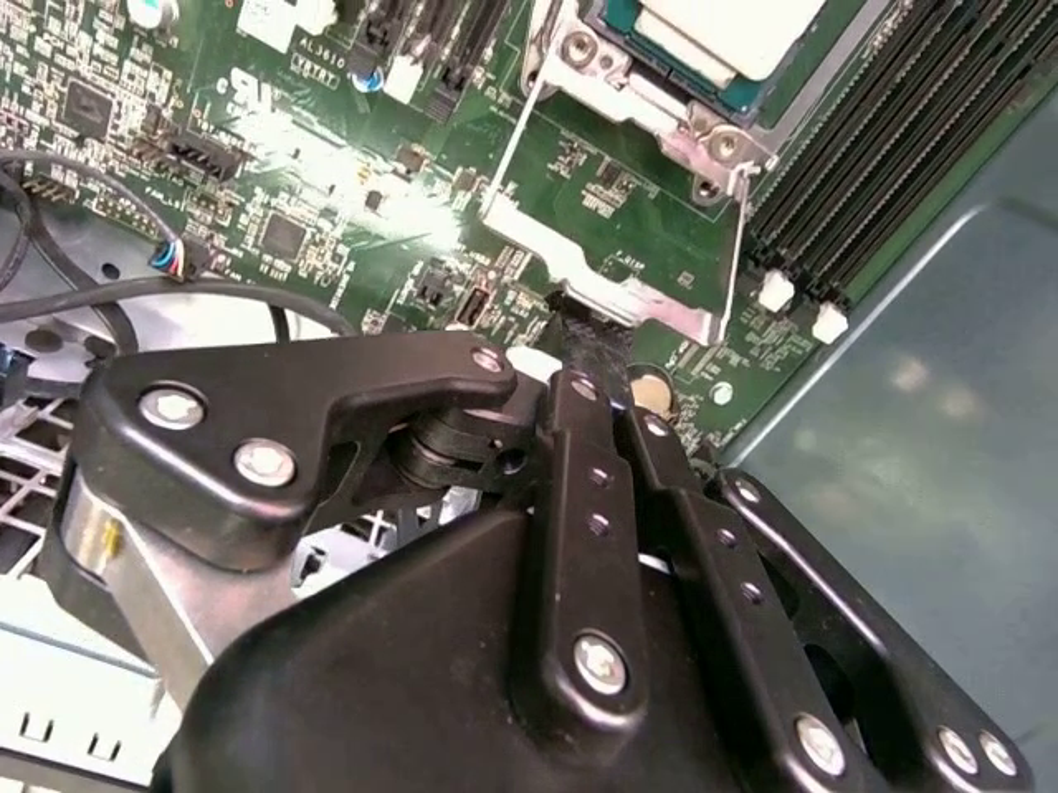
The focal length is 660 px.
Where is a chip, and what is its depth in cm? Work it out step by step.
Pixel: (86, 111)
Opposite edges: (81, 134), (93, 88)
Size in pixels = √((93 - 81)² + (134 - 88)²) = 48 px
Real size ≈ 1.3 cm
Depth = focal length × real size / size in pixels = 660 × 1.3 / 48 = 17.9 cm
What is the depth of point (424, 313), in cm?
20.7
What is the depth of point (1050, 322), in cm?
14.6
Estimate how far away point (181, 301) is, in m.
0.220
